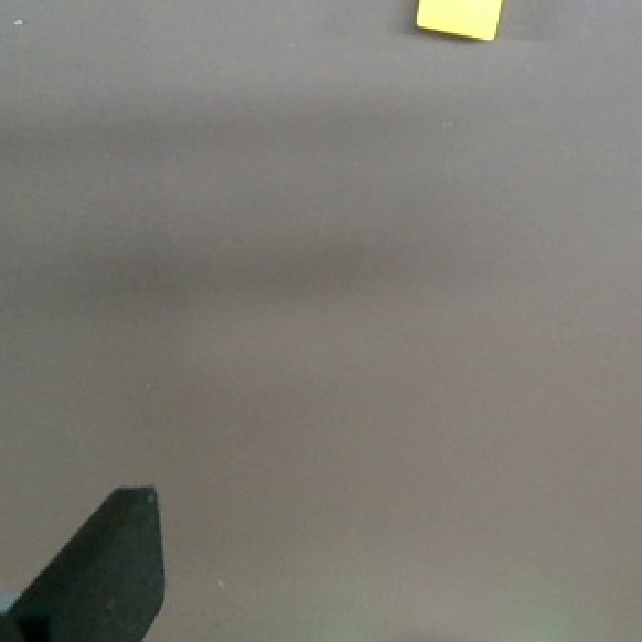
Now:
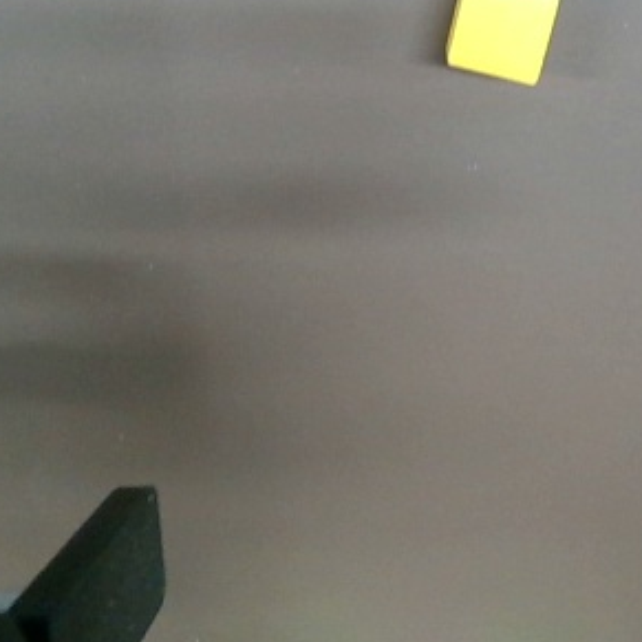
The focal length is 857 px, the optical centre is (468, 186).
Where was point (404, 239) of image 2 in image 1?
[390, 192]
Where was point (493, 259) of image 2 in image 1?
[469, 207]
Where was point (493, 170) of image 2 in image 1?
[464, 127]
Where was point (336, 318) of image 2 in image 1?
[332, 268]
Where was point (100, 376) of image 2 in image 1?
[125, 329]
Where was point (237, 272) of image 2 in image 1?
[244, 228]
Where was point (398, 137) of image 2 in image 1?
[380, 101]
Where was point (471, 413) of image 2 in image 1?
[457, 353]
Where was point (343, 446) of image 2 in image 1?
[343, 388]
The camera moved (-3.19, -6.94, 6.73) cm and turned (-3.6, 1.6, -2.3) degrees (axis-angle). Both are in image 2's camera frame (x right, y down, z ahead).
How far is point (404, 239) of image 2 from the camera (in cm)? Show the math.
In image 1: (390, 192)
Lens distortion: small
Corrected for the turn = (390, 192) rotated by (3.6, -1.6, 2.3) degrees = (367, 134)
Parallax in y = 134 - 239 = -105 px
Pixels from centre = 134 - 186 = -52 px
Depth = (focal length * move down - pixels from centre * move ahead) / parallax = (857 * (-6.94) - (-52) * 6.73) / (-105) = (-5947.58 - (-349.96)) / (-105) = -5597.62 / (-105) = 53.3 cm
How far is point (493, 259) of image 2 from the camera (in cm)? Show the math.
In image 1: (469, 207)
Lens distortion: small
Corrected for the turn = (469, 207) rotated by (3.6, -1.6, 2.3) degrees = (445, 153)
Parallax in y = 153 - 259 = -106 px
Pixels from centre = 153 - 186 = -33 px
Depth = (focal length * move down - pixels from centre * move ahead) / parallax = (857 * (-6.94) - (-33) * 6.73) / (-106) = (-5947.58 - (-222.09)) / (-106) = -5725.49 / (-106) = 54.0 cm
